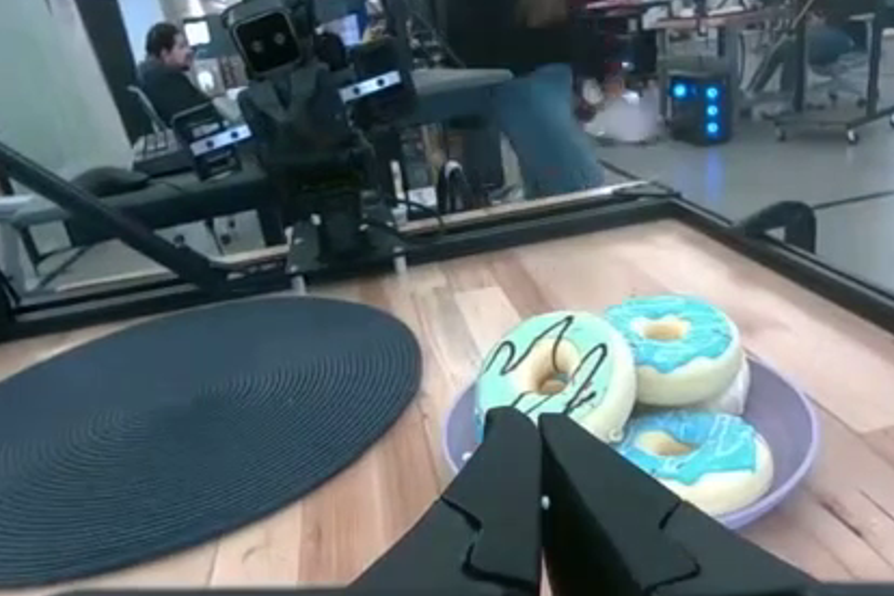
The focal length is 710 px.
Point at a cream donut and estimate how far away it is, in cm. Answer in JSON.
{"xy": [560, 366], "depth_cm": 35.4}
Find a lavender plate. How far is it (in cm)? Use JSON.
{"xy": [780, 413], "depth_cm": 37.7}
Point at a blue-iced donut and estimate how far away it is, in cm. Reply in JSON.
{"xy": [698, 450], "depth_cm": 32.0}
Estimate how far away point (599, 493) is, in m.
0.08
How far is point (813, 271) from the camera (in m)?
0.57
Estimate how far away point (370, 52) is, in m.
0.54
